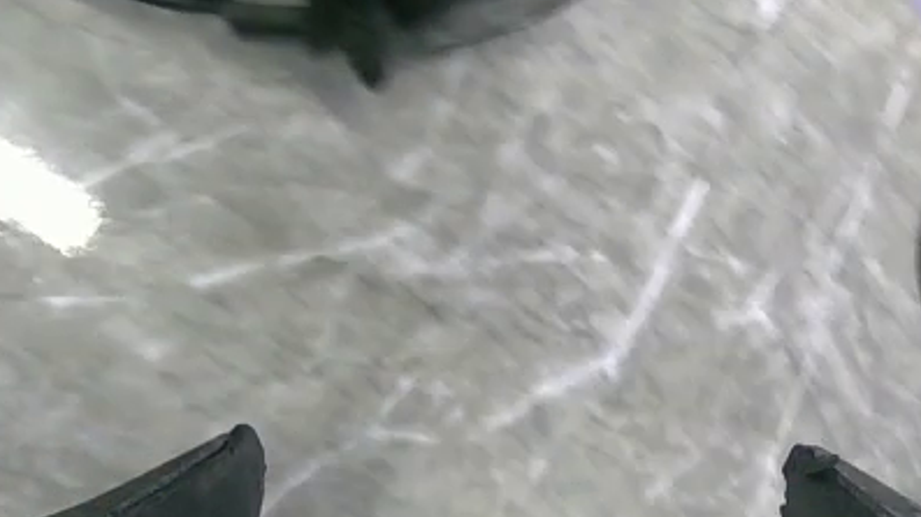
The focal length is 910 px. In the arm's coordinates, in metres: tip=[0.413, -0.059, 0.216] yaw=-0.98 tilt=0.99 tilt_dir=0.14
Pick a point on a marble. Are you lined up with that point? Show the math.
Marble: at (527, 302)
Going straight down, the gripper lands at: (221, 386)
Error right in the image ≈ 0.121 m
Error up in the image ≈ 0.032 m
Image right, in the arm's axes = (cos(yaw), sin(yaw)) = (cos(-0.98), sin(-0.98)) = (0.557, -0.830)
Image up, in the arm's axes = (-sin(yaw), cos(yaw)) = (0.830, 0.557)
Move = error right × image right + error up × image up = 0.121 × (0.557, -0.830) + 0.032 × (0.830, 0.557) = (0.094, -0.083) m
New position = tip + move = (0.413, -0.059) + (0.094, -0.083) = (0.507, -0.142) m
Length of the move = √(0.094² + (-0.083)²) = 0.125 m
Lined up (within 0.02 m)? 0.125 ≥ 0.02, so no
